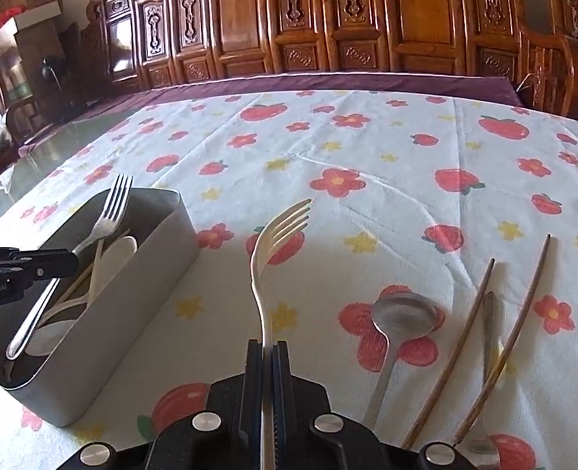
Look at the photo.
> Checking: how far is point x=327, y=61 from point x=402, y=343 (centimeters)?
120.1cm
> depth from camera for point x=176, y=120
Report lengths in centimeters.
63.3cm
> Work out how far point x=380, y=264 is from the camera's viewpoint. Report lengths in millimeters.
263mm
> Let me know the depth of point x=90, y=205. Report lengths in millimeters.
313mm
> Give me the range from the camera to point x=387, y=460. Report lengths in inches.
2.5in
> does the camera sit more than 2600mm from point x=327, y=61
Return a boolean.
False
